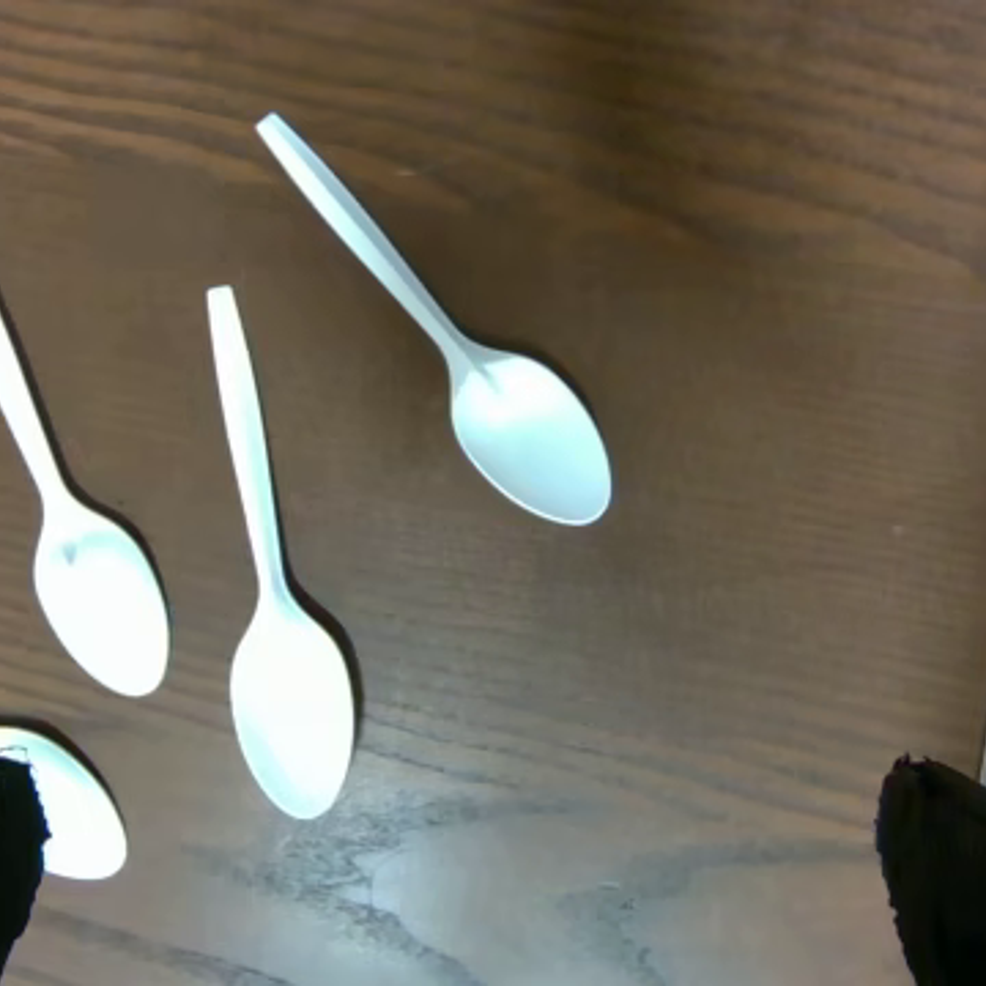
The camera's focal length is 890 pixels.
(1) Sideways distance, fingertips to the spoon at [99, 592]?
[a] left: 4.4 inches [b] right: 4.4 inches
Solution: [a]
(2) Along the approach axis only, how far from the fingertips to the spoon at [99, 592]?
[a] 13.0 inches [b] 6.7 inches
Solution: [b]
